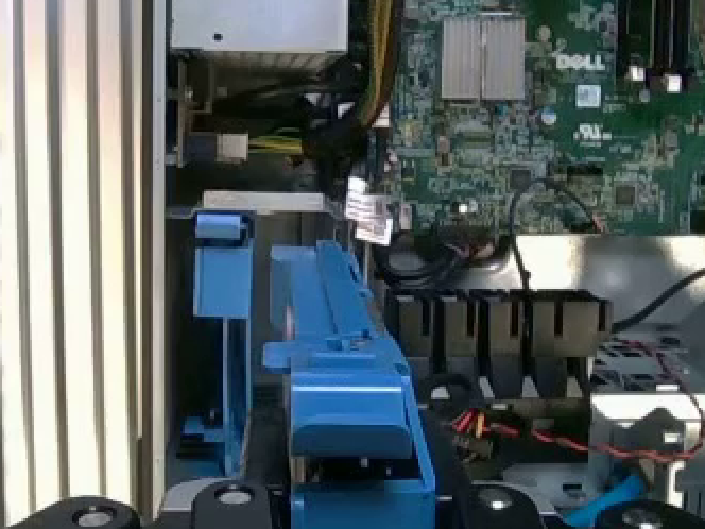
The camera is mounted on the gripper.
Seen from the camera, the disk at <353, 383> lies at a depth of 131 millimeters.
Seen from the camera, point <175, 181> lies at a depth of 329 millimeters.
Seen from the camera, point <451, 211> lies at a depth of 457 millimeters.
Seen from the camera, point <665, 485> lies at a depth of 344 millimeters.
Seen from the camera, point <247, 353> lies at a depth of 345 millimeters.
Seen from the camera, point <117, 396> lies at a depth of 476 millimeters.
